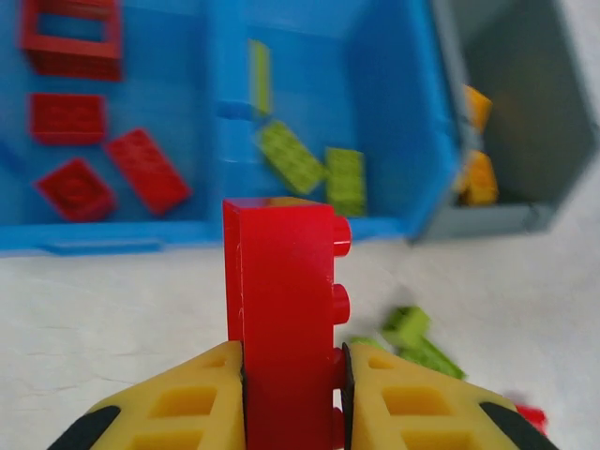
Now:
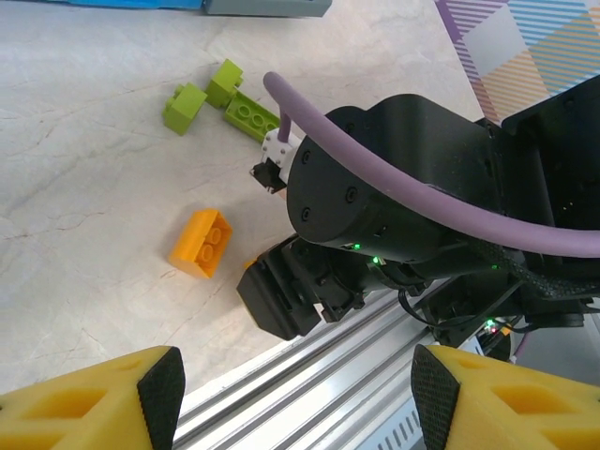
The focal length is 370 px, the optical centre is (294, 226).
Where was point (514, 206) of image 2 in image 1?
moved
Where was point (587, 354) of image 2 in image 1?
out of view
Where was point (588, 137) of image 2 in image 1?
moved
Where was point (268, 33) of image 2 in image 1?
[459, 243]
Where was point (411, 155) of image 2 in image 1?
moved
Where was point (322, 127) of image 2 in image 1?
moved
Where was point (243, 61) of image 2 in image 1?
[426, 281]
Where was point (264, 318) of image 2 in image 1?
out of view
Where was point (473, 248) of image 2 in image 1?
moved
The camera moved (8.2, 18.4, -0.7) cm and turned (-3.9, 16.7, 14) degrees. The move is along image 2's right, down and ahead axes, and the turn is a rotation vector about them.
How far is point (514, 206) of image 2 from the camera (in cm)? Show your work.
In image 1: it moved, so can't triangulate
Depth by eye ≈ 14.3 cm
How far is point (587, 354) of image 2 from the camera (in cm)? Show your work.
In image 1: out of view, so can't triangulate
Depth by eye ≈ 60.7 cm
